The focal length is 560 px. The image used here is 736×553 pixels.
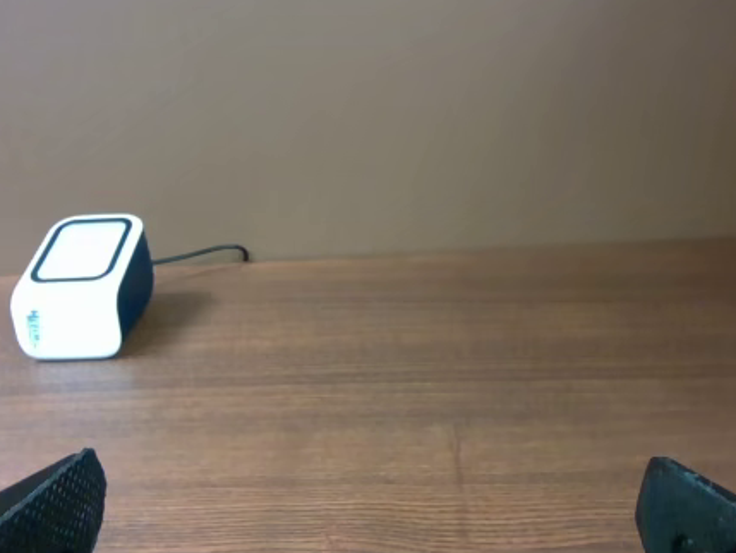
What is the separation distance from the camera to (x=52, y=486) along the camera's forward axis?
3.17 inches

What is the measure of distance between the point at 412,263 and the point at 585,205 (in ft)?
0.672

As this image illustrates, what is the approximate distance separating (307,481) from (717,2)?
574 mm

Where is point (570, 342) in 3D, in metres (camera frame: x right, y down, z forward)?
(0.167, 0.055, 0.458)

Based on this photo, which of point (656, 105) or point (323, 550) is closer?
point (323, 550)

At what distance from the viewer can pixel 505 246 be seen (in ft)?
2.098

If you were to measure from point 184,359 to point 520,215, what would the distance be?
38.6cm

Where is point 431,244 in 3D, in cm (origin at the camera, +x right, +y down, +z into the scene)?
(7.3, -3.6, 63.5)

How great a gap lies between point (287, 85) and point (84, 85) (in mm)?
200

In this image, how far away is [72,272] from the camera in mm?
467

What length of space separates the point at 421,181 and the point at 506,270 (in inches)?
5.20

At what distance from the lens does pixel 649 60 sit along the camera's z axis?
1.814ft

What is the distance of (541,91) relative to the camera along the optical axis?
56.4 cm

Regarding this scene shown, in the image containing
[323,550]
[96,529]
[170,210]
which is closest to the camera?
[96,529]

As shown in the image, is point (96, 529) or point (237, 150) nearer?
point (96, 529)

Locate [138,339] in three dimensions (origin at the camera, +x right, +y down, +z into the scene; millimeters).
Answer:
(-205, 56, 496)

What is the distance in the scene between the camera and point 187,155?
0.584 metres

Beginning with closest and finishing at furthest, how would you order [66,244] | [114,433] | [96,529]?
[96,529], [114,433], [66,244]

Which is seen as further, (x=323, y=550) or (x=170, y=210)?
(x=170, y=210)

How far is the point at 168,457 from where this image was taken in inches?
14.14

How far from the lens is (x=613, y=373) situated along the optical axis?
0.417 meters

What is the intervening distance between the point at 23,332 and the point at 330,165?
32.3 centimetres

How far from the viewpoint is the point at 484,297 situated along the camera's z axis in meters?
0.532
